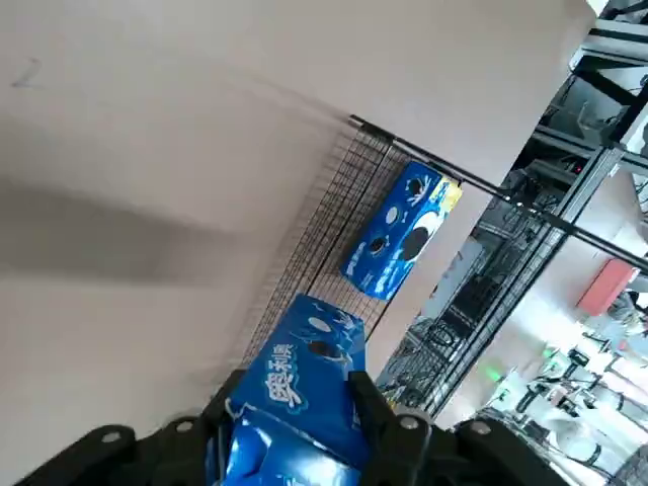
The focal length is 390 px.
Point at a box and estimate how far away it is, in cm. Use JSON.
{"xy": [421, 197], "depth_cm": 46.9}
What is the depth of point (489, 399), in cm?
183.9
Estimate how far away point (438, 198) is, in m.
0.476
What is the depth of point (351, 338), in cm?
18.4
